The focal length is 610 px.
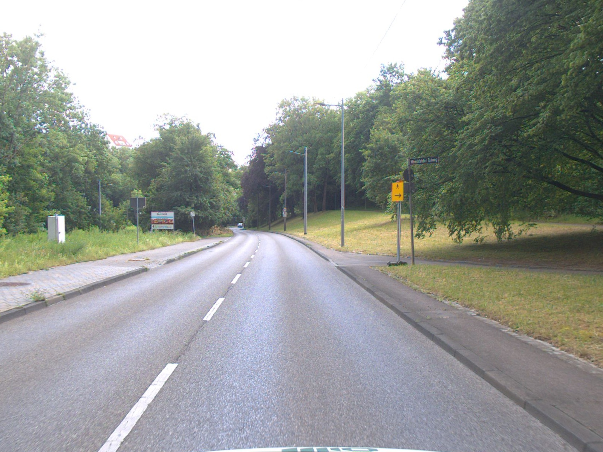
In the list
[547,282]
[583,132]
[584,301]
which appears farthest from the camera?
[583,132]

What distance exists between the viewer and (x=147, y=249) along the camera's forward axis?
111ft

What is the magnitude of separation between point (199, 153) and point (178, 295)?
65228 millimetres

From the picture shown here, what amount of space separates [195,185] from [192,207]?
2.81 metres

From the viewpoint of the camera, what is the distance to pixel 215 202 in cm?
7351

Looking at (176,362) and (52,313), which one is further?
(52,313)

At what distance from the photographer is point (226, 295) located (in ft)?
44.0

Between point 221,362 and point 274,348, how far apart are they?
878 mm

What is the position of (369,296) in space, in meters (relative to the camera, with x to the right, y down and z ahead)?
(1.44, 1.44, 12.99)

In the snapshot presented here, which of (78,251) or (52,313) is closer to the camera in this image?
(52,313)

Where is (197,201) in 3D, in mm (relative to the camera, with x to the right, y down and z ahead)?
(-12385, -2790, 72498)

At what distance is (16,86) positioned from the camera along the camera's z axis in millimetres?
58882

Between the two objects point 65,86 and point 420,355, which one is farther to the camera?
point 65,86

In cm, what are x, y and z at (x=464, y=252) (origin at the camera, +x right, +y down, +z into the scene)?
(668, 106, 2504)

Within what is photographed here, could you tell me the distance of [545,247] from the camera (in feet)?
79.2

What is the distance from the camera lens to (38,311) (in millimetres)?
11044

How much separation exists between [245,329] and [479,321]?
137 inches

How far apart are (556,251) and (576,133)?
514 centimetres

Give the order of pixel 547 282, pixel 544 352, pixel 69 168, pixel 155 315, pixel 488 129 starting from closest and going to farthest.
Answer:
pixel 544 352 → pixel 155 315 → pixel 547 282 → pixel 488 129 → pixel 69 168

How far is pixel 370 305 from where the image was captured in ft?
38.2

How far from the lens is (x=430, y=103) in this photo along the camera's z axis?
23.4m

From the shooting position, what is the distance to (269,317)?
10371mm

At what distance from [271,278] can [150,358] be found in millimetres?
10572
